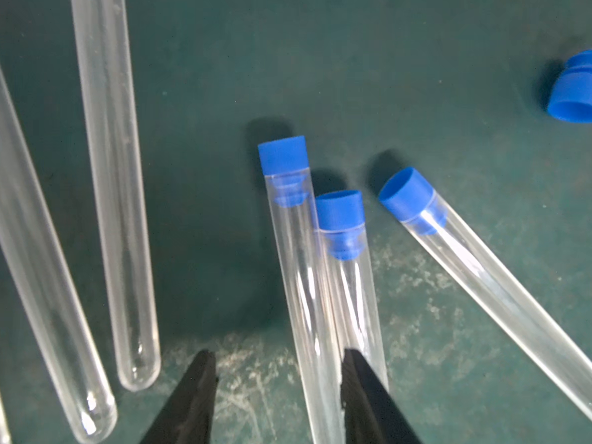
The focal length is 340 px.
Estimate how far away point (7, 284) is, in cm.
11.1
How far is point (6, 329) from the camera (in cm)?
11.3
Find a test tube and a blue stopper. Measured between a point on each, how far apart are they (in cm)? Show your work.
Test tube: at (410, 198), depth ≈ 10.8 cm
Blue stopper: at (583, 86), depth ≈ 10.9 cm
Offset in the image plane ≈ 6.7 cm
Depth offset = 10.9 − 10.8 = 0.1 cm
Distance = √(offset in the image plane² + depth offset²) = √(6.7² + 0.1²) = 6.7 cm
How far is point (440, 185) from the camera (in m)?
0.119
